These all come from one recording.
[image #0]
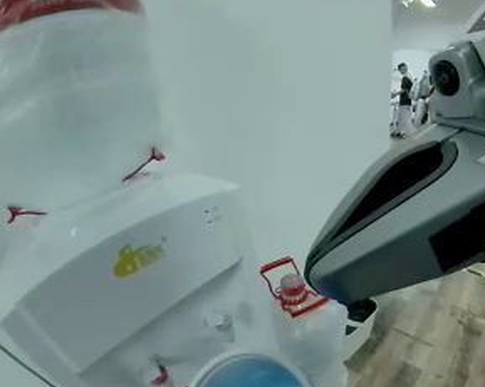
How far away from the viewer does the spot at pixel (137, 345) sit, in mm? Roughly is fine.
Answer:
289
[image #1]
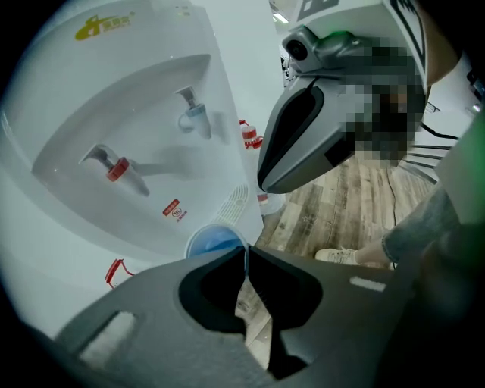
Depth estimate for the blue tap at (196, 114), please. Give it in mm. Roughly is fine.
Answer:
116
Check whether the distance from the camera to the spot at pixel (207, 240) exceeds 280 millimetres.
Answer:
No.
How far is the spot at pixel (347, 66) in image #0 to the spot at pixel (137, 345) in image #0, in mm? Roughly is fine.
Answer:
1055
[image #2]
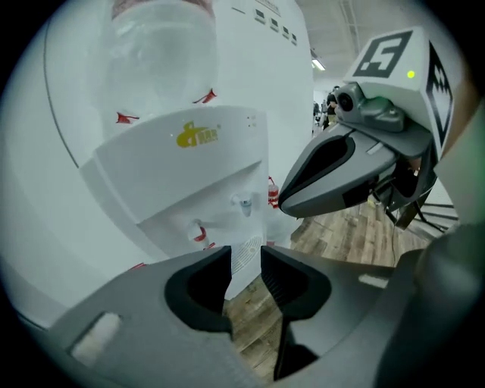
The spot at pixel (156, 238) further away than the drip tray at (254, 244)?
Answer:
No.
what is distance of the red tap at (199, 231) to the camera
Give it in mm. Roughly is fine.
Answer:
174
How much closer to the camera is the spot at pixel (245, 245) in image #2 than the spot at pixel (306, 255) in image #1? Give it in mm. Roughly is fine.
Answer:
162
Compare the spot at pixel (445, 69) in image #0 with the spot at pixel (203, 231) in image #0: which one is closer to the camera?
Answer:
spot at pixel (445, 69) in image #0
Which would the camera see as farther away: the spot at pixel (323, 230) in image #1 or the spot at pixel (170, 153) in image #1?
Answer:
spot at pixel (323, 230) in image #1
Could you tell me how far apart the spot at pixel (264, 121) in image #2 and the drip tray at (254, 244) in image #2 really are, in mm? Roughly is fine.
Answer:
376
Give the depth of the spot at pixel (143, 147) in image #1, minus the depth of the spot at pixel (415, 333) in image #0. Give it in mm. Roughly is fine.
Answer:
-692
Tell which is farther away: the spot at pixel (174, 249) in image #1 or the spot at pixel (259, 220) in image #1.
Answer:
spot at pixel (259, 220) in image #1
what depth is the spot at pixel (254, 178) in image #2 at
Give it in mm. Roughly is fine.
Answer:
270
